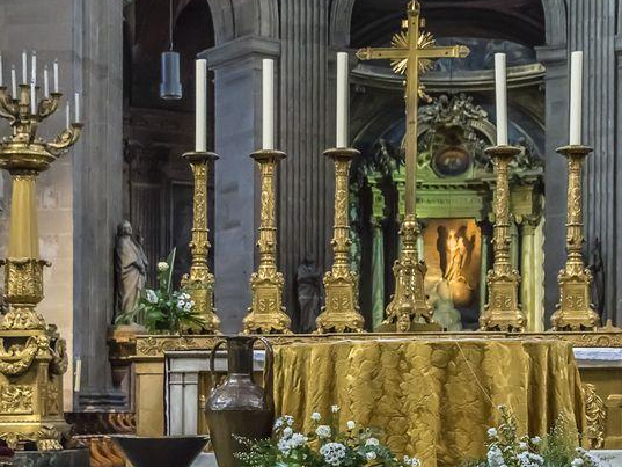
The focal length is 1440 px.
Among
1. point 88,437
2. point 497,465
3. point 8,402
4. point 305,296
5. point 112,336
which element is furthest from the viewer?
point 305,296

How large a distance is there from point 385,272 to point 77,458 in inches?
654

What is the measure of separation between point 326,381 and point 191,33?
74.1ft

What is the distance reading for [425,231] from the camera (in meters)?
28.3

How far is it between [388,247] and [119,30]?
1097 centimetres

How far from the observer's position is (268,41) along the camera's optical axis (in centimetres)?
2235

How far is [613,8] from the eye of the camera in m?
22.1

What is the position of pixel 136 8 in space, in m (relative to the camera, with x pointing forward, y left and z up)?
(28.55, 3.41, 4.39)

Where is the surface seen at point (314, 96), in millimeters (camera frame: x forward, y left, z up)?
(22693, -58, 2147)

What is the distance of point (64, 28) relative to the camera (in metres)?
16.6

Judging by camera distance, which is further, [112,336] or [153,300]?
[112,336]

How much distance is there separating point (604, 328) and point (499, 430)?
11.1ft

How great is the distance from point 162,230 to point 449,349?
2106 centimetres

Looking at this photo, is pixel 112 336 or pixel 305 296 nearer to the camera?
pixel 112 336

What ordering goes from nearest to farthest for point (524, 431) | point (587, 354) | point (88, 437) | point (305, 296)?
point (524, 431), point (587, 354), point (88, 437), point (305, 296)

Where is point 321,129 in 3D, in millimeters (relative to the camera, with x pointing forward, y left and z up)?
(22722, -167, 1641)

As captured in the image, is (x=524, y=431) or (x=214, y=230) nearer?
(x=524, y=431)

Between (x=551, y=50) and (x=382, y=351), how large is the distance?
52.8 ft

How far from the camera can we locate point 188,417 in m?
10.1

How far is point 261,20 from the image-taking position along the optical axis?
2244cm

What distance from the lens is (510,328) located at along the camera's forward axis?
32.7ft

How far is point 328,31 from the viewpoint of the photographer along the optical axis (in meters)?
23.1

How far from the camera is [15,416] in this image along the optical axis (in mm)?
11624
